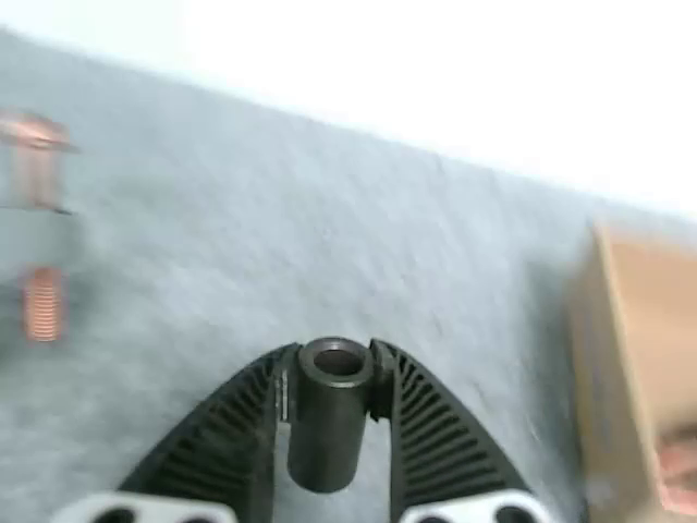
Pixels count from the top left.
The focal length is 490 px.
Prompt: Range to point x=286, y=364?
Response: approximately 4.5 in

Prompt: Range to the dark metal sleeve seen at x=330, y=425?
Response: approximately 4.5 in

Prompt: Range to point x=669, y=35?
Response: approximately 13.4 in

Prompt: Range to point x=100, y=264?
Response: approximately 10.4 in

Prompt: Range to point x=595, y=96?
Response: approximately 15.0 in

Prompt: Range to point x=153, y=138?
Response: approximately 14.2 in

